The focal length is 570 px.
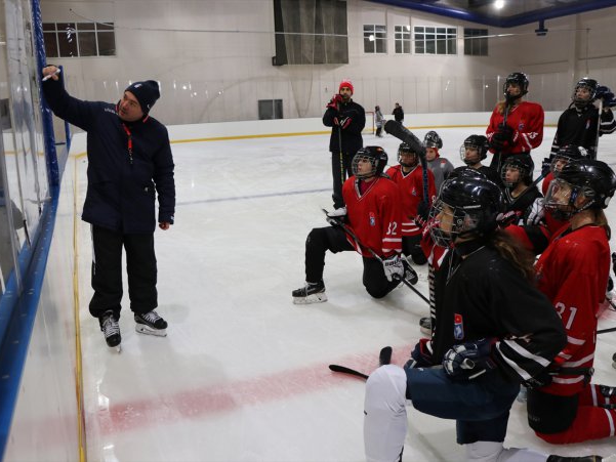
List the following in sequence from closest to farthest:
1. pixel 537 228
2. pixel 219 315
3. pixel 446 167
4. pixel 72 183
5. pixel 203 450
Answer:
pixel 203 450 < pixel 537 228 < pixel 219 315 < pixel 446 167 < pixel 72 183

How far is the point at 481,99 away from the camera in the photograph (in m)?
20.0

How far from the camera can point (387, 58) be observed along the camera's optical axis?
20.0 meters

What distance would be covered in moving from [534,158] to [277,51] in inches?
407

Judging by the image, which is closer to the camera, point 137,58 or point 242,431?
point 242,431

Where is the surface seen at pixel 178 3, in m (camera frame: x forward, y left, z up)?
(17.44, 3.94, 6.95)

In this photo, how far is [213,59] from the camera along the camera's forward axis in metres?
17.6

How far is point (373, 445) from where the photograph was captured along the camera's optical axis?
1588mm

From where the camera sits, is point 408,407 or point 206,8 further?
point 206,8

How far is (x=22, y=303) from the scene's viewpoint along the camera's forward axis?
1312 mm

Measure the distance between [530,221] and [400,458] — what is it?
175cm

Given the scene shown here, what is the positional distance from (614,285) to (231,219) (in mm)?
3535

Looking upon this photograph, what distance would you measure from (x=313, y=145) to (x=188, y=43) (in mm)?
6846

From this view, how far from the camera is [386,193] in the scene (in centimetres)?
335

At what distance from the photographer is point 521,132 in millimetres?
4513

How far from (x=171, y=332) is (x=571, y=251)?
209 cm

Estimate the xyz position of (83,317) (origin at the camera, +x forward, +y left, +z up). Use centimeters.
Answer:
(331, 130, -50)

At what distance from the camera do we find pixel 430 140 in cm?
455

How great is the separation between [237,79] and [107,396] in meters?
16.4

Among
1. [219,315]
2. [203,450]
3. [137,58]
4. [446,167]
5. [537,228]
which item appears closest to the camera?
[203,450]

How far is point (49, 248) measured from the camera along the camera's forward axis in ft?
6.70

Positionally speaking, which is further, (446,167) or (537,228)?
(446,167)

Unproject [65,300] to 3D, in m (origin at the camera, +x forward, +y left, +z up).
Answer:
(2.40, 1.02, -0.29)
